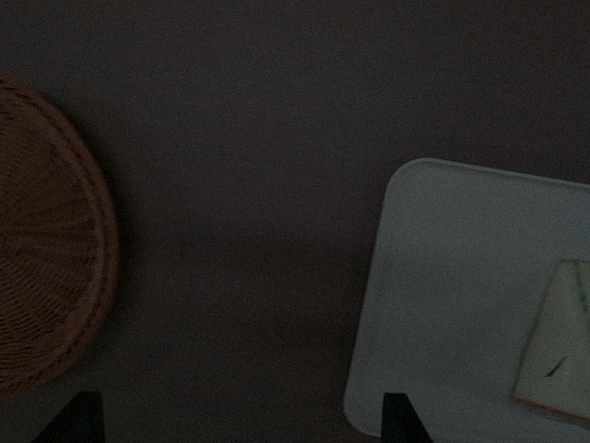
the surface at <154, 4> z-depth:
16.2 in
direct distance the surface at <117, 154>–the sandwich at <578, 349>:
16.6 in
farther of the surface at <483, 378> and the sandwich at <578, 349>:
the surface at <483, 378>
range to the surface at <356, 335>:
17.5 in
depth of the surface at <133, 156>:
16.9 in
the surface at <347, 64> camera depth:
16.3 in
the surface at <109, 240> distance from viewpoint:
15.1 in
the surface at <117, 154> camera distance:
16.9 in
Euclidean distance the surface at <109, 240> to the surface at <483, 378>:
14.2 in
